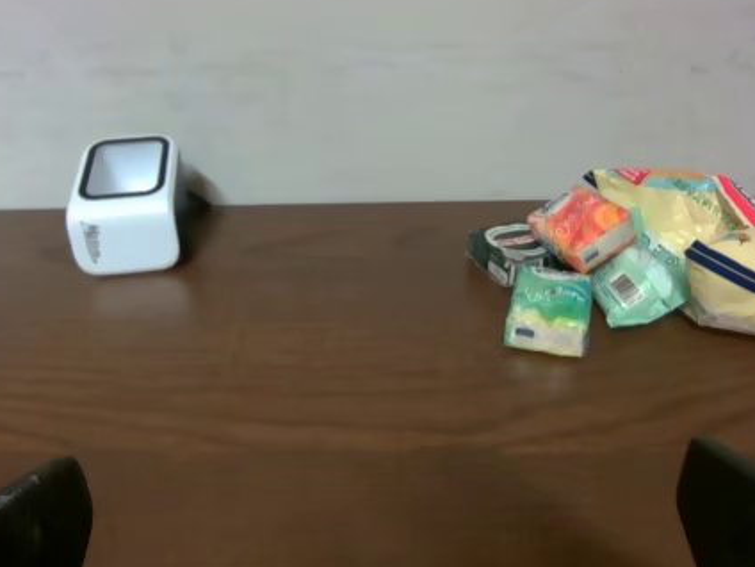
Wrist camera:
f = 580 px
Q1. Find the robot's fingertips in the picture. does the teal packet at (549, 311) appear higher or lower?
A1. higher

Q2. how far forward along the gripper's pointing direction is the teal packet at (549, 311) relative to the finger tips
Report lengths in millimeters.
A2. 272 millimeters

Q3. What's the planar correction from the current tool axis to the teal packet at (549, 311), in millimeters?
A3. 115 millimeters right / 99 millimeters down

